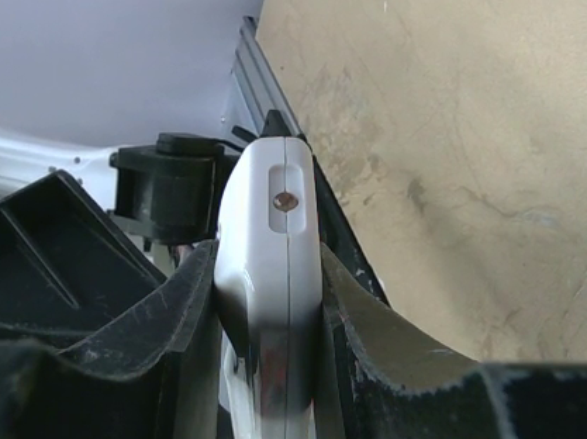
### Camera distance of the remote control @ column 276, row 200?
112mm

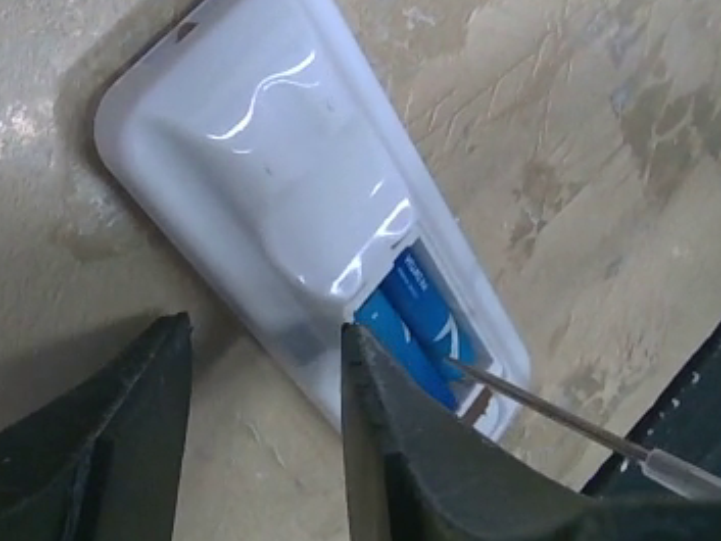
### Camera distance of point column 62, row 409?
98mm

